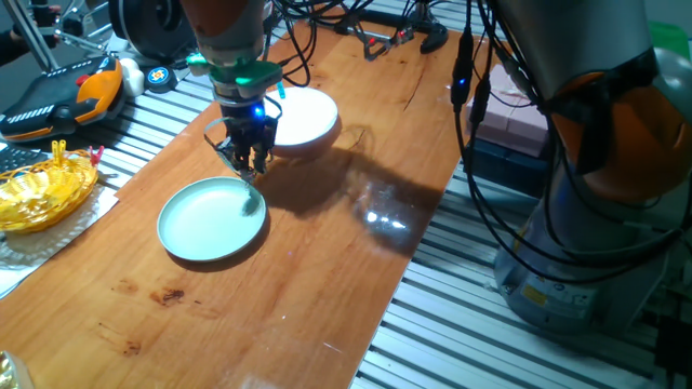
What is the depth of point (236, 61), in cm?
74.7
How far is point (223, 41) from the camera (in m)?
0.720
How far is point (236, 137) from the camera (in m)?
0.854
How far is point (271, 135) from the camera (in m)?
0.924
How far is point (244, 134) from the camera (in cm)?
86.7
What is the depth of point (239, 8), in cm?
69.0
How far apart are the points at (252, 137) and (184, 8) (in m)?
0.252
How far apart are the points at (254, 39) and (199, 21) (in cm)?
8.2
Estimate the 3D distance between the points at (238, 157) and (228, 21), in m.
0.274
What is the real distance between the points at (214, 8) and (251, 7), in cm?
5.3
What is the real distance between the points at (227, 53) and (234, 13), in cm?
6.4
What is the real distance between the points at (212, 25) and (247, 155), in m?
0.250
